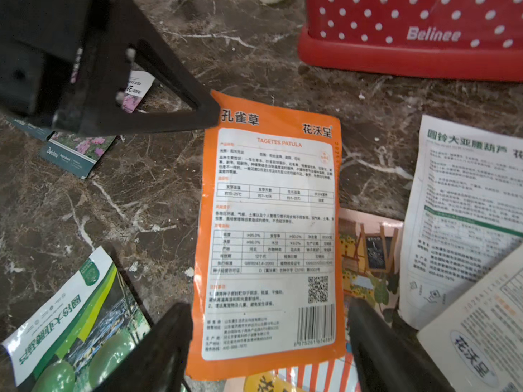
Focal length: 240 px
The jaws are nearer to one of the pink-orange shop-drawing packet near (369, 245) and the orange-bordered seed packet near (272, 222), namely the orange-bordered seed packet.
